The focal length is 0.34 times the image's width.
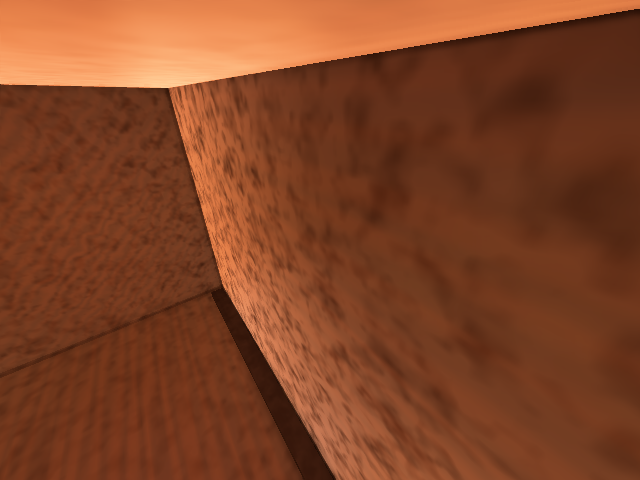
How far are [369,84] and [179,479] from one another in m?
1.00

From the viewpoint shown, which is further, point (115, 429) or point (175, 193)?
point (175, 193)

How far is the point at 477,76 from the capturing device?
0.13 metres

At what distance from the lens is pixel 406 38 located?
13.2 cm

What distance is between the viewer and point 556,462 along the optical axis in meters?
0.16

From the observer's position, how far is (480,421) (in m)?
0.20

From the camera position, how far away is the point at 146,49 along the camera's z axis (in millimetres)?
165

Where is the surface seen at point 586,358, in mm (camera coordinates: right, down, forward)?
(148, 66, 131)

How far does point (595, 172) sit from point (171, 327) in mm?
1332

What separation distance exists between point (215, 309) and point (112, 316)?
41.7cm

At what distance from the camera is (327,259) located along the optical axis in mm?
321

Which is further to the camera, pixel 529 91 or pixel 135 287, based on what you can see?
pixel 135 287

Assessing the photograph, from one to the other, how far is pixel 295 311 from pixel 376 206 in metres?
0.34

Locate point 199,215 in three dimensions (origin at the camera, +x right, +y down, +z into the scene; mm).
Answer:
(-554, -113, 1082)

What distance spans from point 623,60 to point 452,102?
0.07 m

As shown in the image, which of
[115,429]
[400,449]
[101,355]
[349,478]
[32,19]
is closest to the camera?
[32,19]

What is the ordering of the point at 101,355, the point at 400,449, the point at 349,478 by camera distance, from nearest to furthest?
the point at 400,449 < the point at 349,478 < the point at 101,355

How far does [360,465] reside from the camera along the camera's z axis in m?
0.46

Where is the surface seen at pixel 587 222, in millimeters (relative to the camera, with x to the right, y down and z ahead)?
(130, -9, 114)

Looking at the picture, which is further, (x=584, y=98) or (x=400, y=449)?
(x=400, y=449)

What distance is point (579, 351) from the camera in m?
0.13

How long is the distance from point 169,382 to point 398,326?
99.2cm

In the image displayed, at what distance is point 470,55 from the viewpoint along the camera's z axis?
5.13 inches
